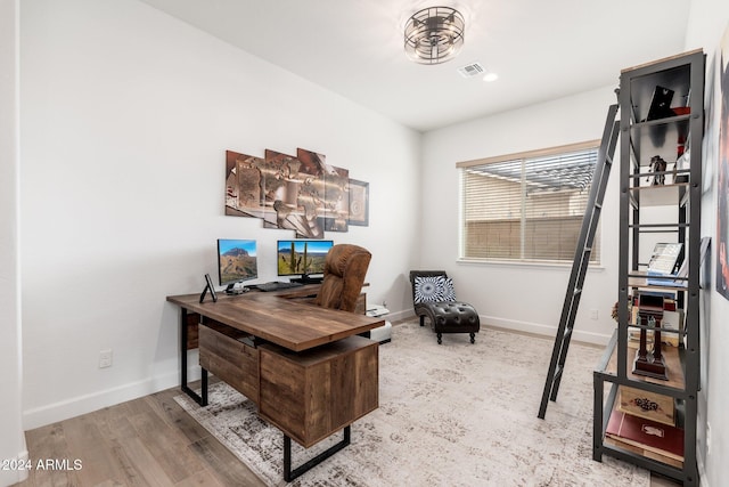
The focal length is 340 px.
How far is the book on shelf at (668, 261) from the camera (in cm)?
195.1
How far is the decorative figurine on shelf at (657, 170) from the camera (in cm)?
180.8
